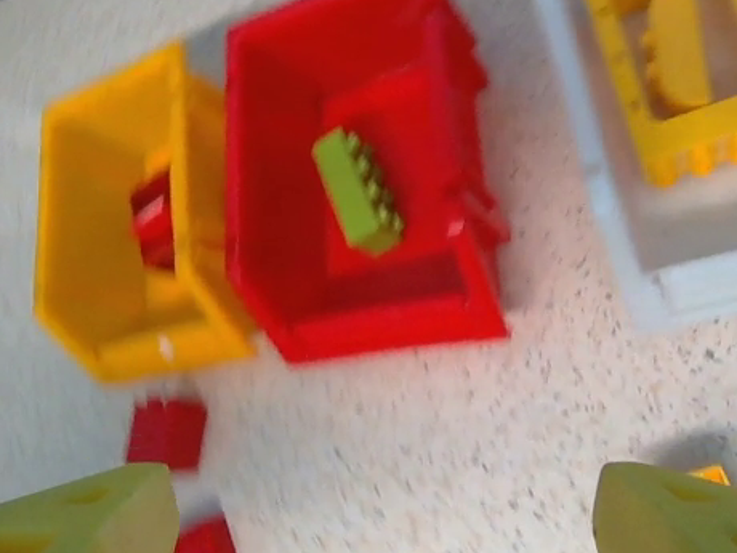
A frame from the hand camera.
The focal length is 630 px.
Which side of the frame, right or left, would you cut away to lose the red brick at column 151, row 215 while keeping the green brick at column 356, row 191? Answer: Left.
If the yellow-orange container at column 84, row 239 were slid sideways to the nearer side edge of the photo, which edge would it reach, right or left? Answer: Left.
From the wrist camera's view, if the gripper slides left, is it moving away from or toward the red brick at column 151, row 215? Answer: Toward.
